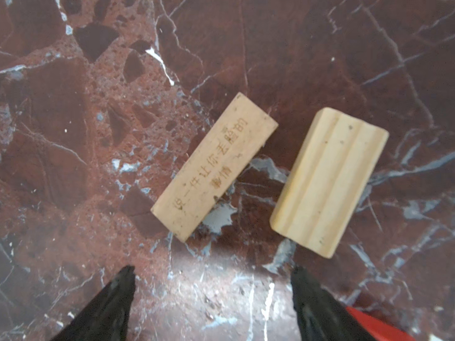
tool tip to the pale block at (x=343, y=144)	8.3 centimetres
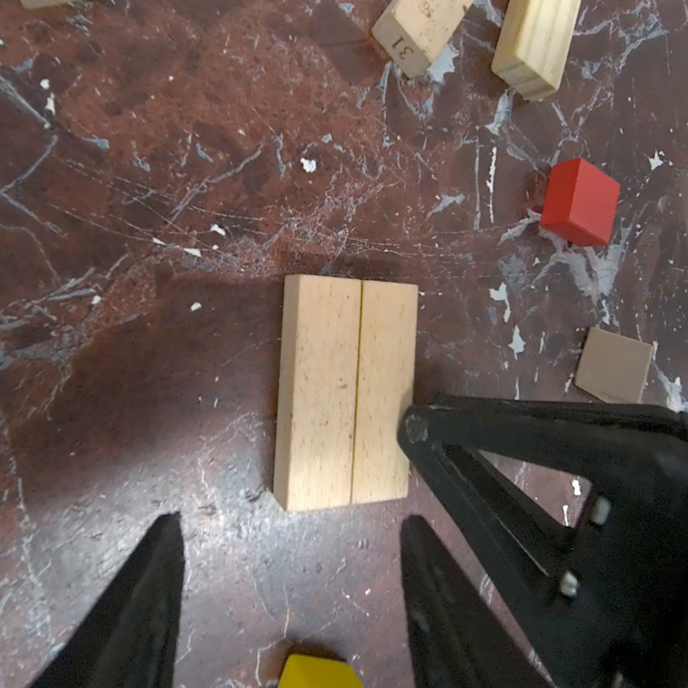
tool tip to the red cube	19.2 centimetres
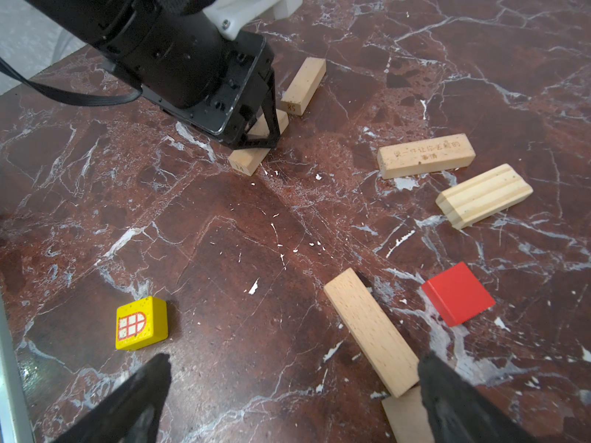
tool tip to the red cube at (x=460, y=297)	13.4 centimetres
